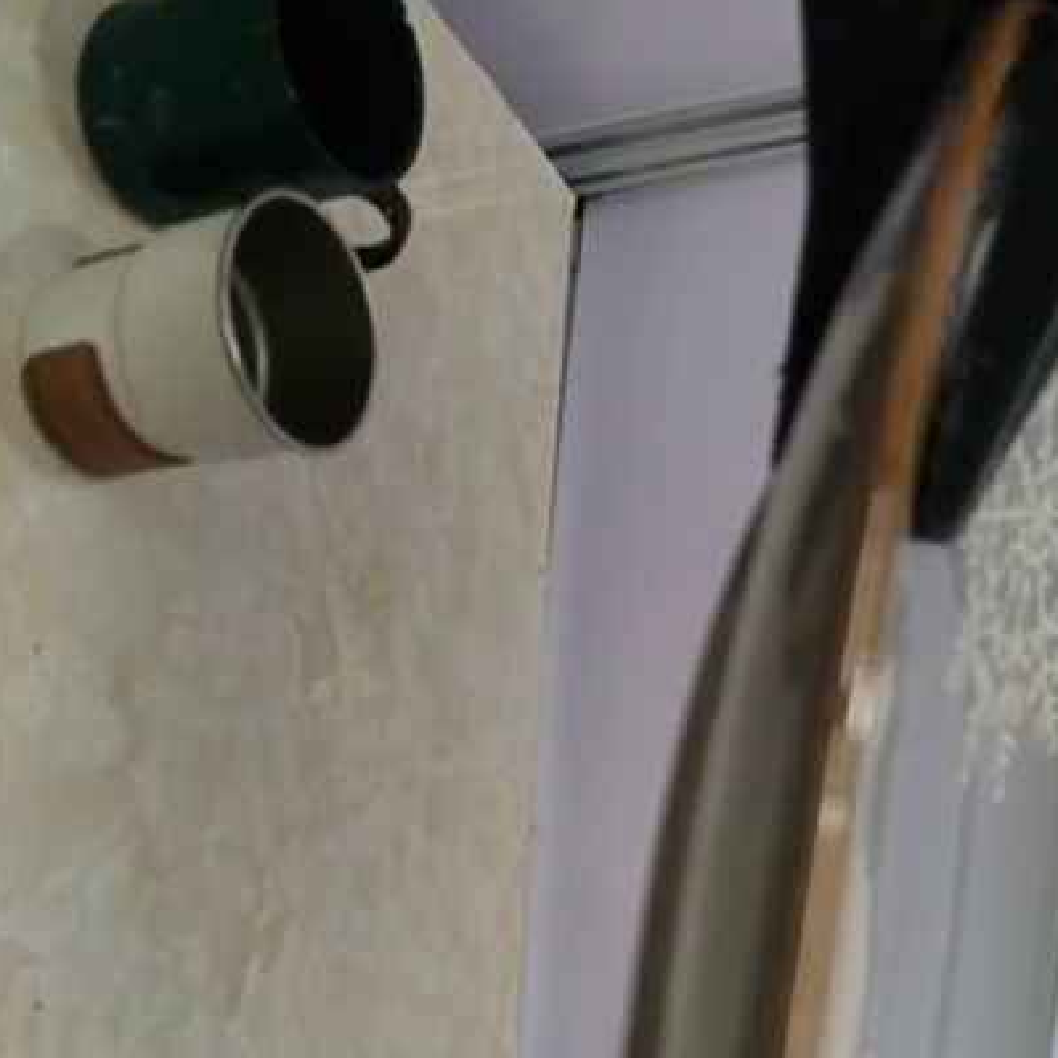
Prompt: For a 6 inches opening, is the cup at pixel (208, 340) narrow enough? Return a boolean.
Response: True

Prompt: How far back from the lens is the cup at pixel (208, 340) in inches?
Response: 13.7

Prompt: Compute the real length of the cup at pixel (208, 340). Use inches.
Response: 4.2

